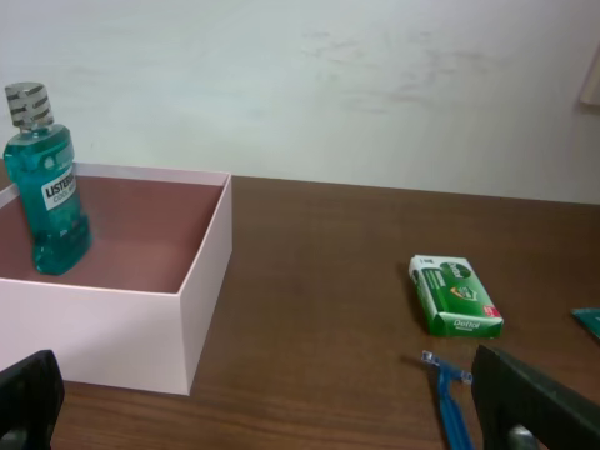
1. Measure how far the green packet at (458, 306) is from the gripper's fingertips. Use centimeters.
30.0 cm
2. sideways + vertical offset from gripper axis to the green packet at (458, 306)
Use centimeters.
right by 16.8 cm and down by 13.4 cm
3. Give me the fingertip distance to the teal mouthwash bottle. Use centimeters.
32.1 cm
